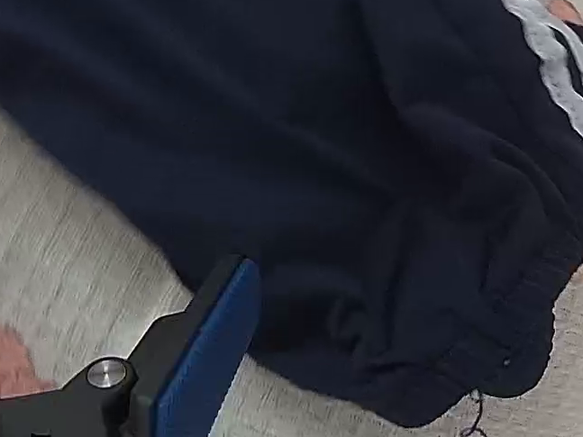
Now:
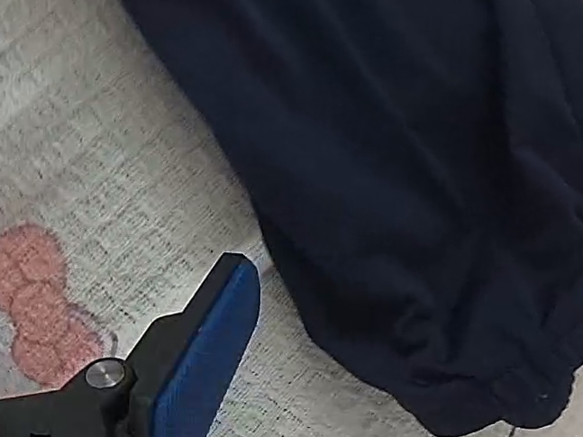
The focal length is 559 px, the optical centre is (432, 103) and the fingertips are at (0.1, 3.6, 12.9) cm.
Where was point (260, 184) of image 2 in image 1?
[163, 227]
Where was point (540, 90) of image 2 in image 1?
[414, 36]
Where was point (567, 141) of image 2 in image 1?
[465, 80]
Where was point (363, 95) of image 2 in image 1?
[231, 109]
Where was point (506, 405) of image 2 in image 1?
[461, 383]
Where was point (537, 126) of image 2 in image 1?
[420, 77]
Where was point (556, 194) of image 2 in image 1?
[463, 141]
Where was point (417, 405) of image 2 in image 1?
[371, 402]
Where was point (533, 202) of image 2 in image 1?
[447, 155]
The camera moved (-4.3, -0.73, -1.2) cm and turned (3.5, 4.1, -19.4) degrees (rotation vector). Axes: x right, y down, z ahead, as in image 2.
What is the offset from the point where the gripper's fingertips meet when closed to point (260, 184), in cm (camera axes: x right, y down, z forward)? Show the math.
In image 1: (163, 227)
Lens distortion: too large to triangulate
Depth by eye ≈ 13.6 cm
Right of the camera ≈ -4.3 cm
Down from the camera ≈ 2.1 cm
Offset = (right, down, depth) − fingertips = (-4.3, 2.1, 13.6) − (0.1, 3.6, 12.9) = (-4.4, -1.5, 0.7) cm
Between the fingers? maybe
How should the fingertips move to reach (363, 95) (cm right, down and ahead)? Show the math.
In image 1: (231, 109)
Lens distortion: small
Corrected for the turn = (231, 109) rotated by (-3.5, -4.1, 19.4) degrees = (190, 67)
Parallax in x = 190 − 363 = -173 px
Pixels from centre = 190 − 432 = -242 px
Depth = (focal length × move right − pixels from centre × move ahead) / parallax = (559 × (-4.3) − (-242) × (-1.2)) / (-173) = (-2403.7 − 290.4) / (-173) = -2694.1 / (-173) = 15.6 cm
Right of the camera = (x − centre x) × depth / focal length = (363 − 432) × 15.6 / 559 = -1.9 cm
Down from the camera = (y − centre y) × depth / focal length = (95 − 103) × 15.6 / 559 = -0.2 cm
Offset = (right, down, depth) − fingertips = (-1.9, -0.2, 15.6) − (0.1, 3.6, 12.9) = (-2.0, -3.8, 2.7) cm
Between the fingers? no
